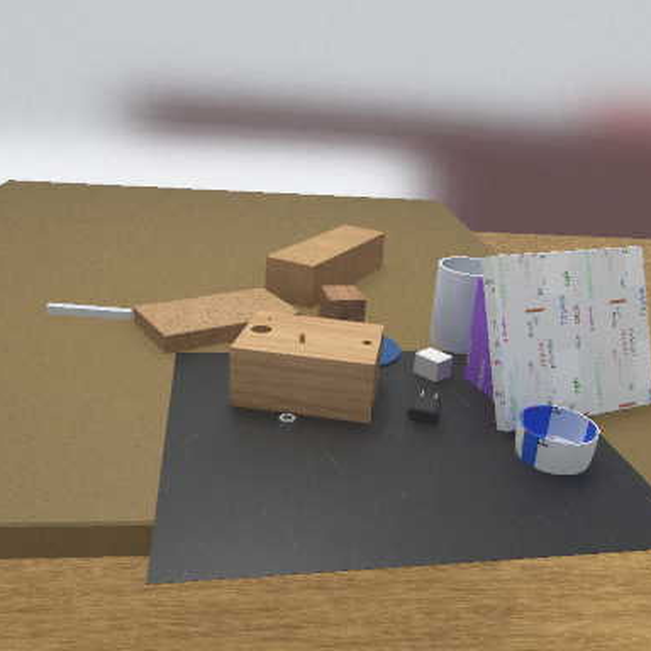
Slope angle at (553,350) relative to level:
67 degrees
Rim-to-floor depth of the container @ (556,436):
1.1 in
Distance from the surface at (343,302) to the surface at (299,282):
3.7 in
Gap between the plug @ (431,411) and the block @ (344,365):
1.2 in
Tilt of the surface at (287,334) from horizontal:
0 degrees
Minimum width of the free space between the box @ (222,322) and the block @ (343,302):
1.1 in
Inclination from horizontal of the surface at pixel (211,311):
0 degrees
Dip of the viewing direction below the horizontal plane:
22 degrees
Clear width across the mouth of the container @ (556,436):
2.4 in
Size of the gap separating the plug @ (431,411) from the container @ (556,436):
2.6 in
